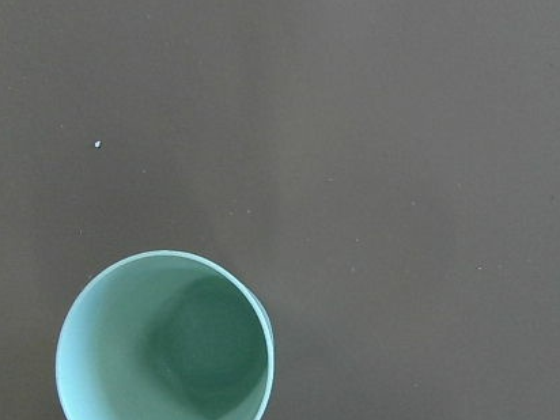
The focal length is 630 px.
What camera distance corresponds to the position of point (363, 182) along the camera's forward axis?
0.300 m

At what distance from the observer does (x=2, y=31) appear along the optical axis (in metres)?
0.325

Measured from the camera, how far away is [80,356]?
233 millimetres

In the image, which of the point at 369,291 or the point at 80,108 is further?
the point at 80,108

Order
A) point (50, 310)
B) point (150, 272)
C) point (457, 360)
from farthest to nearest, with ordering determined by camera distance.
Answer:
1. point (50, 310)
2. point (457, 360)
3. point (150, 272)

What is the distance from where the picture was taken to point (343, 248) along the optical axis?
297mm

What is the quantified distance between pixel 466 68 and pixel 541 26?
42 millimetres

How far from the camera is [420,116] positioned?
0.300 metres

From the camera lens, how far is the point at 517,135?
11.61 inches

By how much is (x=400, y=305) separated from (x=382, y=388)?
39 millimetres

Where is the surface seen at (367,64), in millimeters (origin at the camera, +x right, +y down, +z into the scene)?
(43, -70, 305)

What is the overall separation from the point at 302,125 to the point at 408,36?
6.8 centimetres

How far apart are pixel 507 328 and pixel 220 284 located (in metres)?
0.135

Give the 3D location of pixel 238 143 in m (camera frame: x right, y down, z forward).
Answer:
(-0.020, -0.032, 0.308)

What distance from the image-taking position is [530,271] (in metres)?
0.288

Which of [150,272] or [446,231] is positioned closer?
[150,272]

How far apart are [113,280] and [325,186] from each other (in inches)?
4.45

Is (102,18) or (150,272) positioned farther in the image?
(102,18)

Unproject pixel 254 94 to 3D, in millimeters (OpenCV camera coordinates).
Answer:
(-12, -56, 309)

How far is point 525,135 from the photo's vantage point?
0.295 meters

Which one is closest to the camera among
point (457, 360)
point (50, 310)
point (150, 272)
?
point (150, 272)

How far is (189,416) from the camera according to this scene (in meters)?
0.270

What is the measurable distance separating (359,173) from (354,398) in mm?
106
